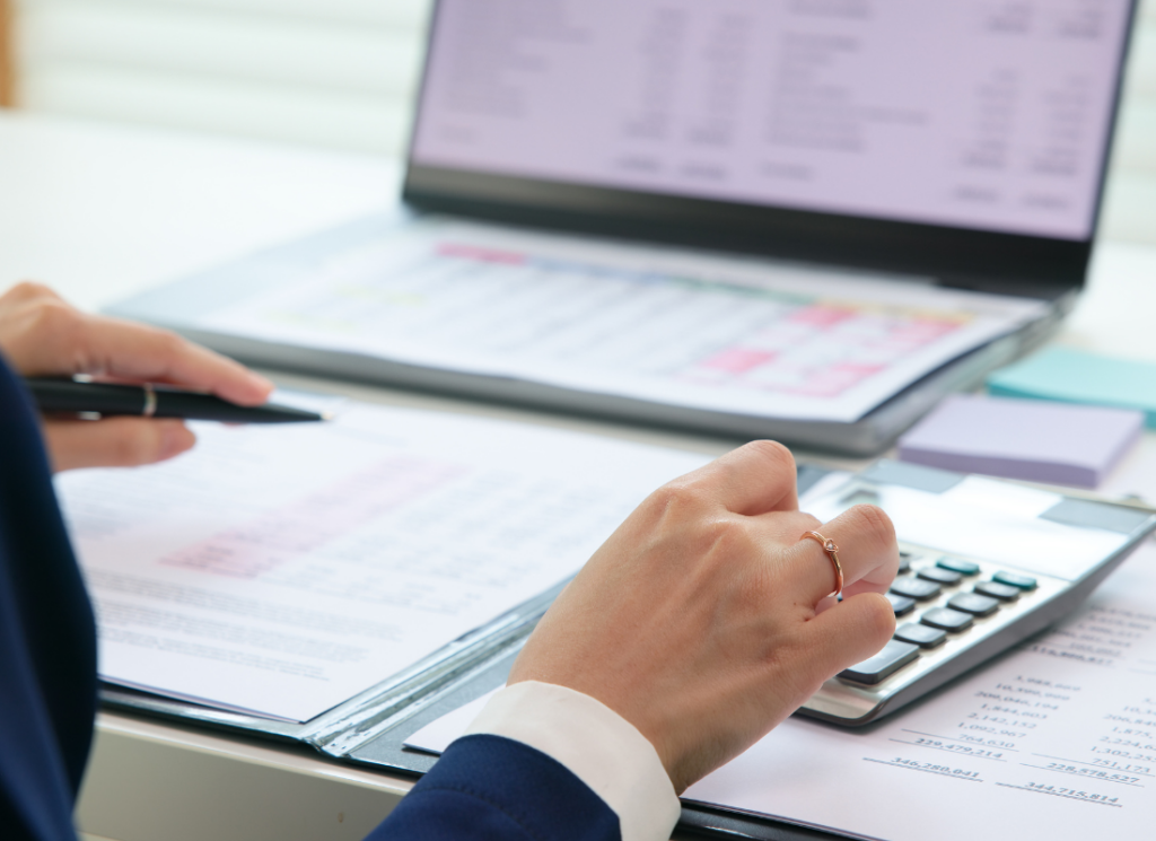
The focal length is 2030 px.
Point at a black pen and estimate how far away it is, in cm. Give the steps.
Location: (156, 403)
Opposite edges: (29, 390), (325, 419)
Size in pixels = √((325 - 29)² + (419 - 390)²) = 297 px
True size ≈ 8.5 cm
Distance from the camera = focal length · true size / size in pixels = 2030 · 8.5 / 297 = 58.1 cm
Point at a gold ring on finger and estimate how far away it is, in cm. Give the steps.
Location: (830, 554)
Opposite edges: (816, 532), (841, 592)
Size in pixels = √((841 - 816)² + (592 - 532)²) = 65 px
True size ≈ 1.5 cm
Distance from the camera = focal length · true size / size in pixels = 2030 · 1.5 / 65 = 46.8 cm
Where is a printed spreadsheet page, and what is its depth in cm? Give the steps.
Location: (624, 316)
Opposite edges: (202, 316), (1034, 316)
Size in pixels = 1034 - 202 = 832 px
True size ≈ 28.2 cm
Distance from the camera = focal length · true size / size in pixels = 2030 · 28.2 / 832 = 68.8 cm
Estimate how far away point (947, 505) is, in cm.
53.4
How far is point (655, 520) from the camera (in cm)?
46.7
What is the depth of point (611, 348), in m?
0.662
